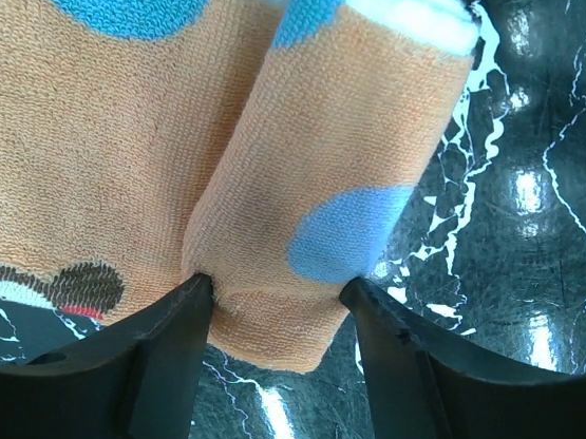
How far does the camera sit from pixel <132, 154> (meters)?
The camera is 0.138 m from pixel <132, 154>.
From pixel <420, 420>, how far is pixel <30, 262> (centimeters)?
Just about 13.5 cm.
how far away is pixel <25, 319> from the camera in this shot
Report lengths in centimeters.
I'd say 15.9 cm.
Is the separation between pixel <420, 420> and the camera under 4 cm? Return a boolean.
false
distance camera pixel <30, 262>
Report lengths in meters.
Estimated at 0.141 m.
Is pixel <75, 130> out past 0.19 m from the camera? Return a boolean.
false
